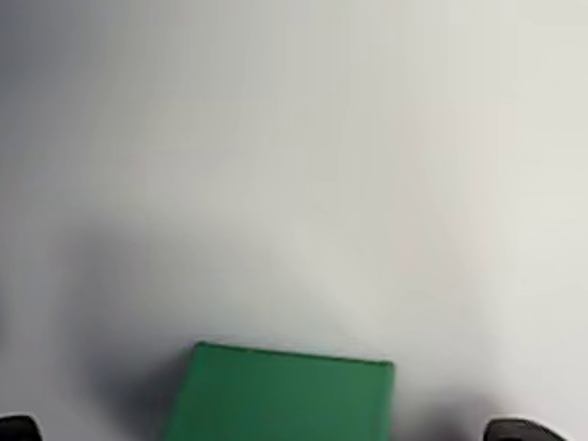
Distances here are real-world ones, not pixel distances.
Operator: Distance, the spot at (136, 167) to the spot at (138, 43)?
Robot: about 0.013 m
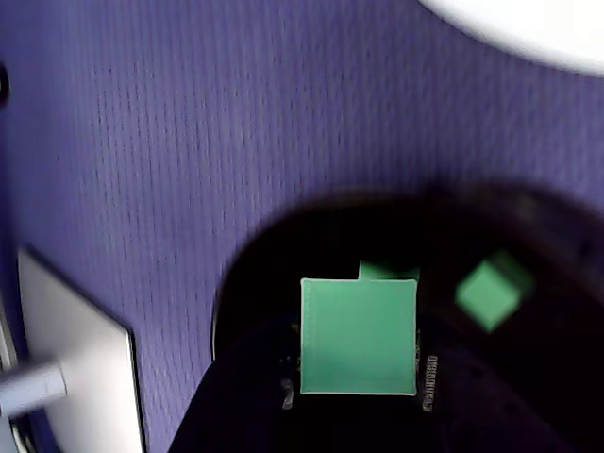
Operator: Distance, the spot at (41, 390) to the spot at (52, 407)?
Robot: about 0.078 m
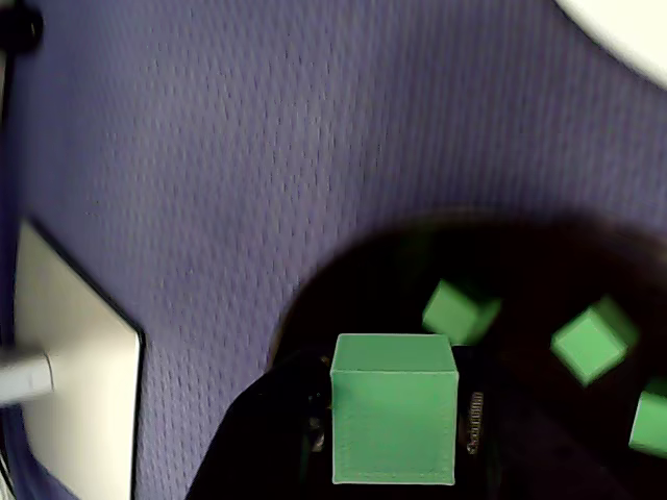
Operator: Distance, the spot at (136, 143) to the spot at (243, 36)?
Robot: about 0.089 m
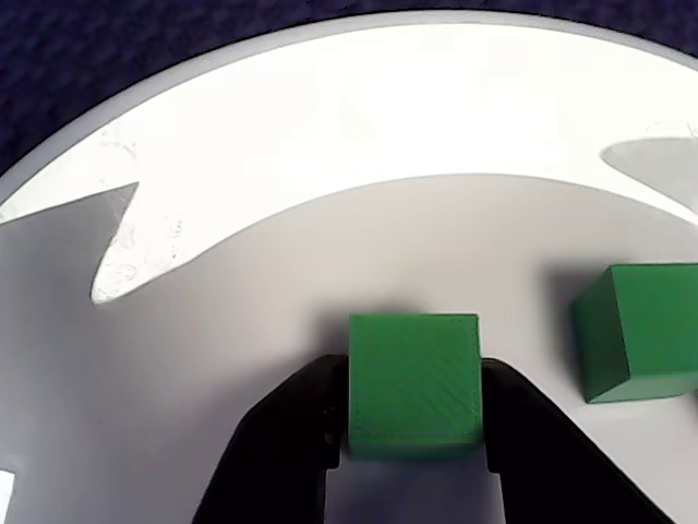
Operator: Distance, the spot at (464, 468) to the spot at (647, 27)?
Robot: about 0.132 m
